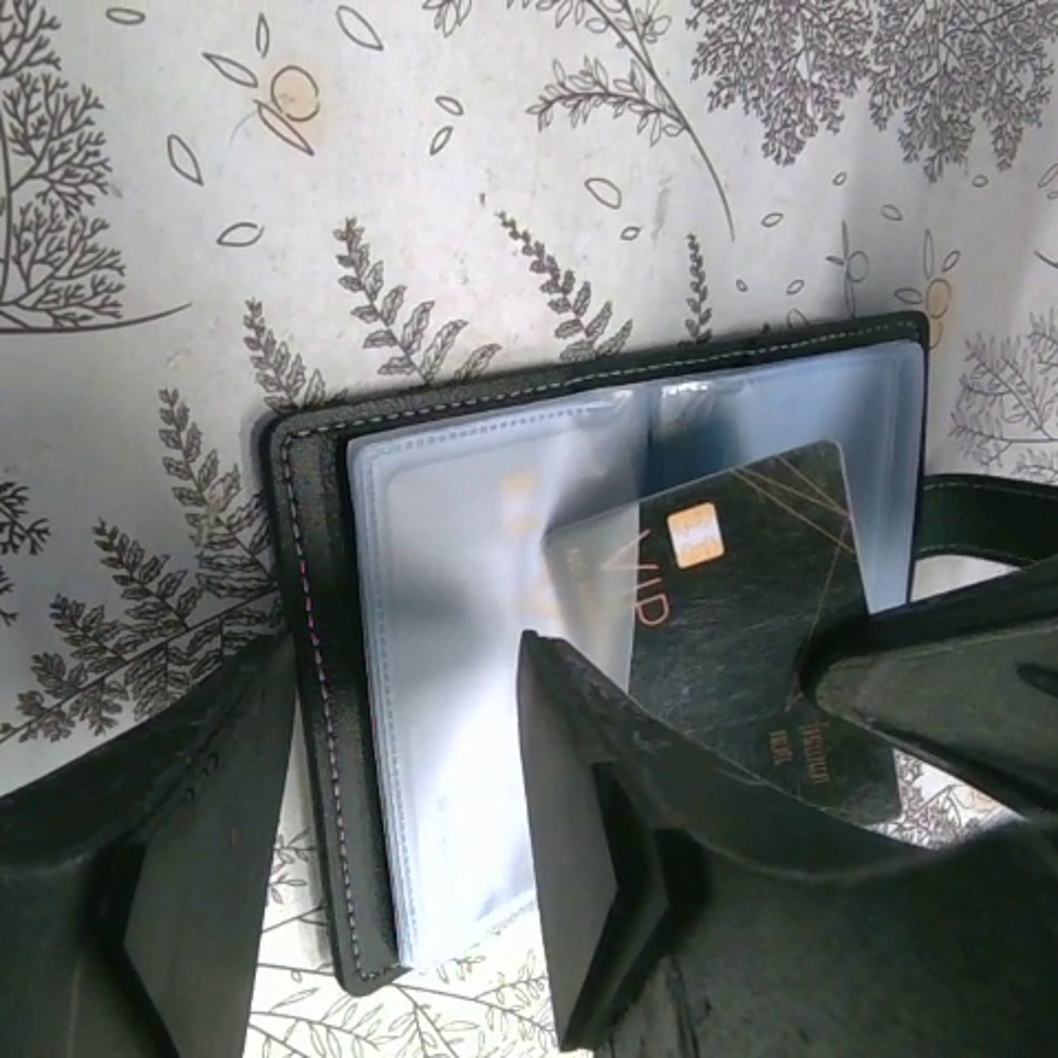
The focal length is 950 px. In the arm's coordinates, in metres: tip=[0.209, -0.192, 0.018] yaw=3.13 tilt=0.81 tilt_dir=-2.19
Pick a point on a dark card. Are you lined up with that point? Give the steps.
Dark card: at (708, 574)
Where the gripper would land, going straight down: (393, 648)
Error right in the image: about 0.059 m
Error up in the image: about 0.007 m
Image right, in the arm's axes = (cos(yaw), sin(yaw)) = (cos(3.13), sin(3.13)) = (-1.000, 0.012)
Image up, in the arm's axes = (-sin(yaw), cos(yaw)) = (-0.012, -1.000)
Move = error right * image right + error up * image up = 0.059 * (-1.000, 0.012) + 0.007 * (-0.012, -1.000) = (-0.059, -0.006) m
Goal = tip + move = (0.209, -0.192) + (-0.059, -0.006) = (0.150, -0.198) m
Length of the move = sqrt((-0.059)^2 + (-0.006)^2) = 0.059 m
Lined up (within 0.02 m)? 0.059 >= 0.02, so no
